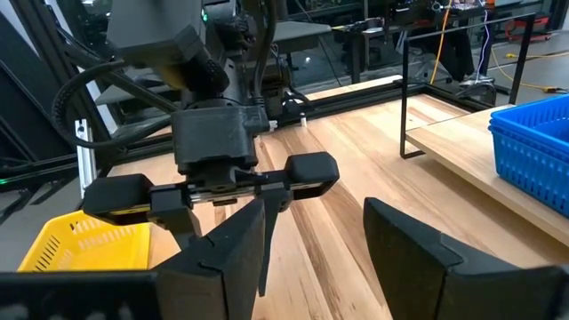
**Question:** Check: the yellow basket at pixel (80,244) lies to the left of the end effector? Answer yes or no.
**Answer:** Yes.

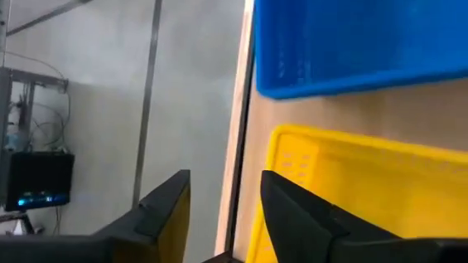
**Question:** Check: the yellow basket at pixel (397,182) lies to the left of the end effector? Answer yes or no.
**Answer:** No.

